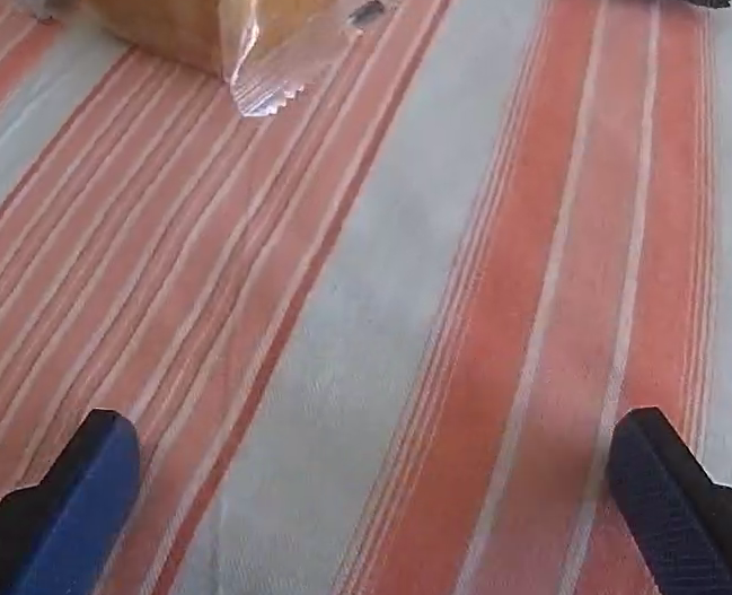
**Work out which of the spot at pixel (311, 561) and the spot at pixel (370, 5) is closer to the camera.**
the spot at pixel (311, 561)

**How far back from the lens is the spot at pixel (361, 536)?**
0.109 m

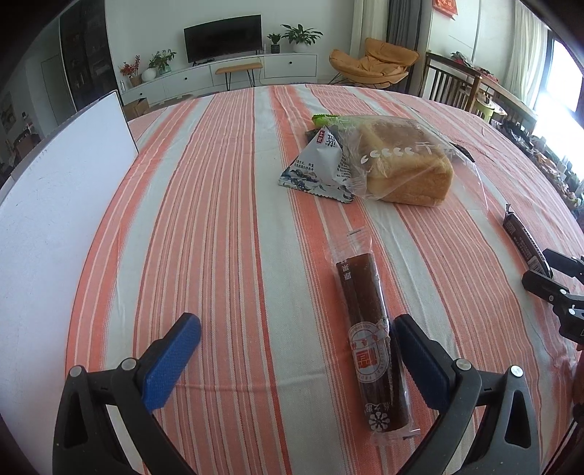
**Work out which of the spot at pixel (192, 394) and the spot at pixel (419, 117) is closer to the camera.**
the spot at pixel (192, 394)

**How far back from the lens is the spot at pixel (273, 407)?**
0.089 m

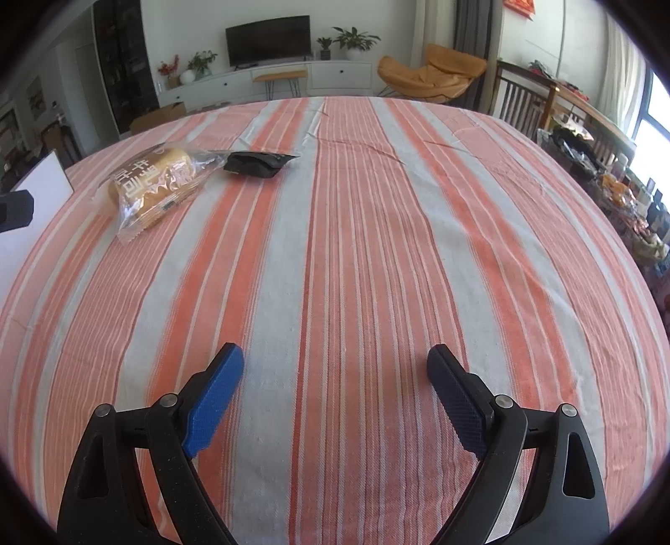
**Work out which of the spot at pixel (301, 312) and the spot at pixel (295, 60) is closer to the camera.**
the spot at pixel (301, 312)

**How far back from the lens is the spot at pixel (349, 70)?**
1.871 m

